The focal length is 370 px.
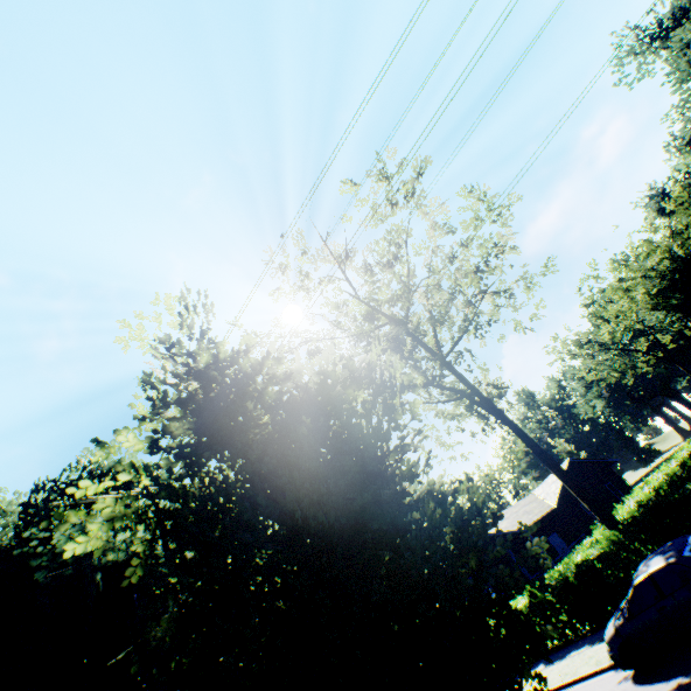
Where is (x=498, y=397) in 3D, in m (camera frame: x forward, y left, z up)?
(24.65, -10.22, -3.43)

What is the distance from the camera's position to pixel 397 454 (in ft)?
10.9

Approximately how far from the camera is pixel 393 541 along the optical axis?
2792 mm

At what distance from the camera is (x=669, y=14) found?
34.5 meters

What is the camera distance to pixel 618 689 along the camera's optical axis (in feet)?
31.8

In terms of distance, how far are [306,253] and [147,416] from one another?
16498 millimetres

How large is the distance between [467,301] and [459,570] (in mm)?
20066

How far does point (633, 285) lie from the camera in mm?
41463

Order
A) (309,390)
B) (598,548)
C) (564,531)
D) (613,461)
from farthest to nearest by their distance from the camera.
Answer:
(613,461), (564,531), (598,548), (309,390)

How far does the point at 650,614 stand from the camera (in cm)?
913

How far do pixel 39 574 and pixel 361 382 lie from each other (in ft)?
76.9

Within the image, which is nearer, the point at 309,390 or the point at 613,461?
the point at 309,390

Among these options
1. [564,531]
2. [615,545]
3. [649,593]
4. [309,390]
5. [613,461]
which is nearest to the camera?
[309,390]

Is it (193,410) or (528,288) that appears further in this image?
(528,288)

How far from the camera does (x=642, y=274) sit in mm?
38273

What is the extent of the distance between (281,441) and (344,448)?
767 mm

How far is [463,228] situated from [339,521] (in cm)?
2289

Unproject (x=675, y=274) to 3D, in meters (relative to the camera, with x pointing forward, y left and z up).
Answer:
(38.36, -34.83, 7.49)

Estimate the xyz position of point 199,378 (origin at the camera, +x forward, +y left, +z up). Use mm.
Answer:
(4260, 1647, -369)

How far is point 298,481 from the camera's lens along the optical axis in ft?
7.64

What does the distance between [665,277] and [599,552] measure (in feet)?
128

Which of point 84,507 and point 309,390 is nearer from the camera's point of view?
point 309,390

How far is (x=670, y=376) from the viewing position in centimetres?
7277
